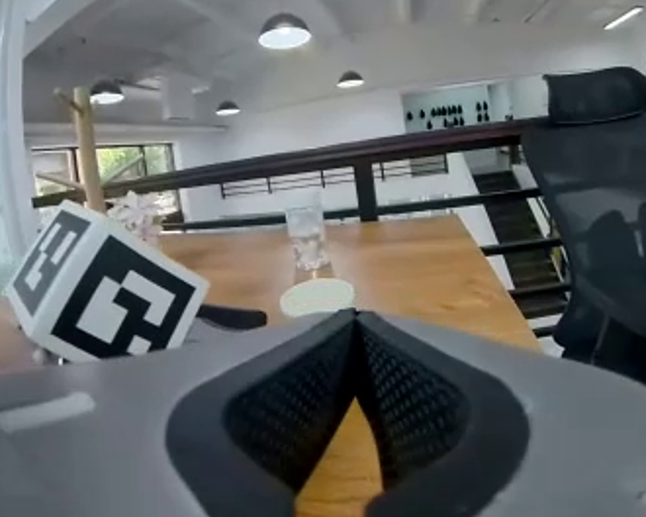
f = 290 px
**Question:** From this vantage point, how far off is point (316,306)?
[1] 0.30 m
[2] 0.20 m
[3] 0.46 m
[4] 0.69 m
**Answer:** [1] 0.30 m

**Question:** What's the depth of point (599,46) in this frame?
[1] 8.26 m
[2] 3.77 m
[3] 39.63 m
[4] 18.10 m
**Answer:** [2] 3.77 m

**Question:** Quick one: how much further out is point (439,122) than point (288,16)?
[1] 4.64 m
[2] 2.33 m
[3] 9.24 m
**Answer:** [1] 4.64 m

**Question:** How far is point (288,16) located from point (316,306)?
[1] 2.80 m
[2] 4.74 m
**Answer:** [1] 2.80 m

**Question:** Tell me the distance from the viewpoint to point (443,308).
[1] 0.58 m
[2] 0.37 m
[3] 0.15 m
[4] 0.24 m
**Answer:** [2] 0.37 m

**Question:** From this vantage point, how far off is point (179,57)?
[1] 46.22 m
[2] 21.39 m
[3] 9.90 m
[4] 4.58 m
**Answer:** [4] 4.58 m

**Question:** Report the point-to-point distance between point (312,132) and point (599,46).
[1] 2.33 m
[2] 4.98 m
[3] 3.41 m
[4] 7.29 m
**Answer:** [4] 7.29 m

